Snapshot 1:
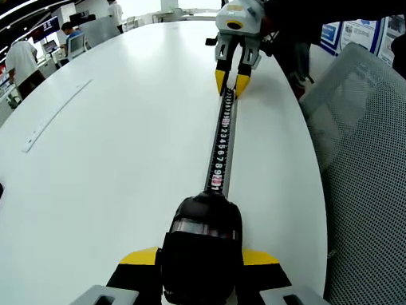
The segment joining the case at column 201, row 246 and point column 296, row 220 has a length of 5.7 inches.
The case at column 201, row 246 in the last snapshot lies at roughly 3.0 inches from the camera.
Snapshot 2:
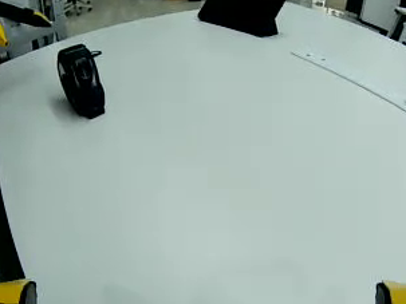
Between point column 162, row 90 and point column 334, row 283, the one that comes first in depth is point column 334, row 283.
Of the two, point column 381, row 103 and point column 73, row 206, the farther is point column 381, row 103.
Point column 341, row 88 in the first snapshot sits 9.1 inches from the camera.
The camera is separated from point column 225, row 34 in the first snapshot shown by 11.0 inches.
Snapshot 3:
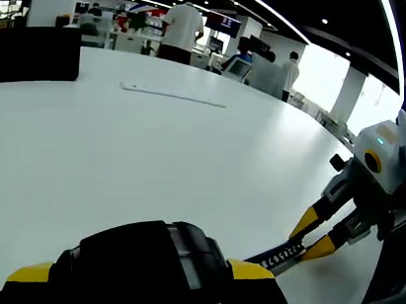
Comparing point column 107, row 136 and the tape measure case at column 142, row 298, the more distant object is point column 107, row 136.
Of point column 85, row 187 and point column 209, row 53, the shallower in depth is point column 85, row 187.
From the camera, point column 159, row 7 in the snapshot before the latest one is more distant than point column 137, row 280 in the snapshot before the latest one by 142.5 inches.
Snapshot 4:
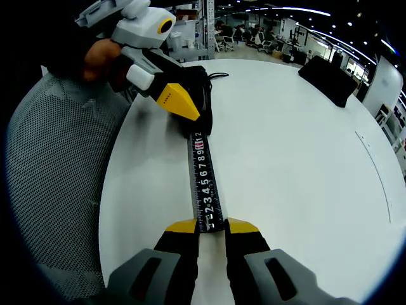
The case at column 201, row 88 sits 5.6 inches from the camera.
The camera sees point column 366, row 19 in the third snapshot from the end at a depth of 160.9 inches.
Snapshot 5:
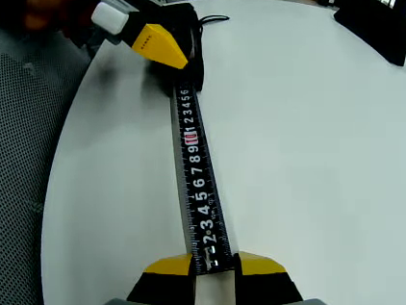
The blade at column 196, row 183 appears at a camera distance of 5.4 inches.
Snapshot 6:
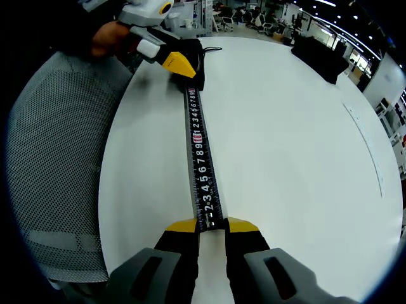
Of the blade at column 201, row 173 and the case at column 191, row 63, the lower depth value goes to the blade.
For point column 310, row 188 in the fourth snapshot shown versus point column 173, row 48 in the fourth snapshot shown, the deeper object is point column 173, row 48 in the fourth snapshot shown.
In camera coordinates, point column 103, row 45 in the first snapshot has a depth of 32.4 inches.
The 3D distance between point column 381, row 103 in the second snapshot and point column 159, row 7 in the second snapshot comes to 160.4 inches.
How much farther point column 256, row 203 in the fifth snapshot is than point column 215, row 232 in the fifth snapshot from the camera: 0.9 inches.
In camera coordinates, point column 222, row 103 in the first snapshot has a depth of 11.5 inches.
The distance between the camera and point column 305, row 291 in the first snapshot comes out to 1.8 inches.
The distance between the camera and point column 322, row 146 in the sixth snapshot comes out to 6.4 inches.
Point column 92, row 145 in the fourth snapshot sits 6.6 inches from the camera.
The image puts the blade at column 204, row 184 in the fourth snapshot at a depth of 5.3 inches.
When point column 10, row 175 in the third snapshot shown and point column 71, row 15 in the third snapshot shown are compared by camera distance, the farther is point column 71, row 15 in the third snapshot shown.
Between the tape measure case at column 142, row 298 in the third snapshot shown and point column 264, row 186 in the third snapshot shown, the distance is 11.1 inches.
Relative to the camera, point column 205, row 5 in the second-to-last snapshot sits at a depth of 15.9 inches.
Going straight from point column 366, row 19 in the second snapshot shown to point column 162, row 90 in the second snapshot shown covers 206.7 inches.
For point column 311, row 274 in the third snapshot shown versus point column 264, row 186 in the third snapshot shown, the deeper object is point column 264, row 186 in the third snapshot shown.
